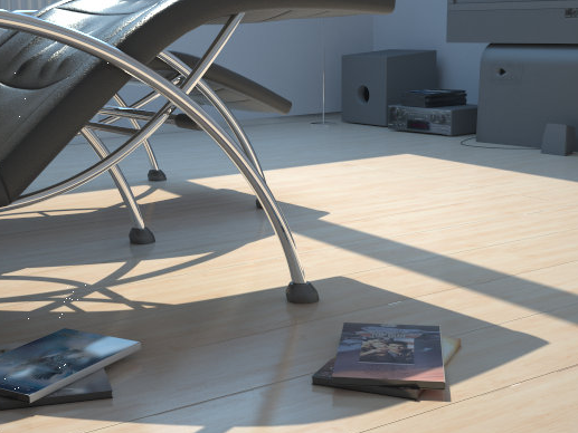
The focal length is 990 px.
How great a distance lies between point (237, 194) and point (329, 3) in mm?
1460

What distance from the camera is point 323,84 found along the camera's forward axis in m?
5.92

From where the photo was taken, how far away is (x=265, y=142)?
517 centimetres

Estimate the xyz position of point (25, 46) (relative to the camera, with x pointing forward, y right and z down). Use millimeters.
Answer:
(2333, -631, -408)

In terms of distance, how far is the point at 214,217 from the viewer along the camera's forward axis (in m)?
3.22

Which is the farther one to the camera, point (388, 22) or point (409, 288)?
point (388, 22)

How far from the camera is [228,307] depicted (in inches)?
87.1

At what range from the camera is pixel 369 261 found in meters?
2.62

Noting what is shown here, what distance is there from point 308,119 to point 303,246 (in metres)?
3.50

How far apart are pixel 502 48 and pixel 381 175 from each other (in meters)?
1.32

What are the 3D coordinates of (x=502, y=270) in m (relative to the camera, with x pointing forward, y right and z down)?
(2.53, 0.53, 0.14)

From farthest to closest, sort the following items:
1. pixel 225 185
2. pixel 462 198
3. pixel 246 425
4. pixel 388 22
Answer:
pixel 388 22 > pixel 225 185 > pixel 462 198 > pixel 246 425

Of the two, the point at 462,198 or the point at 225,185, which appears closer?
the point at 462,198

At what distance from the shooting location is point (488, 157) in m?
4.51

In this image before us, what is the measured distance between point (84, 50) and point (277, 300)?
746 mm

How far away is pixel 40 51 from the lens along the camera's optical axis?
2244mm

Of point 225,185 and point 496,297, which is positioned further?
point 225,185

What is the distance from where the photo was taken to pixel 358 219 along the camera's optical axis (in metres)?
3.17

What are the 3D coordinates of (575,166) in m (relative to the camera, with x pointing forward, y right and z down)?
(4.22, 1.19, -0.21)

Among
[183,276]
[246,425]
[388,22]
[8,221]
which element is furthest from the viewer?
[388,22]

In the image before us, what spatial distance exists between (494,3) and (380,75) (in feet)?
3.20

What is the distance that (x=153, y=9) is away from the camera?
2.00m

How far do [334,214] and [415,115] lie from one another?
92.1 inches
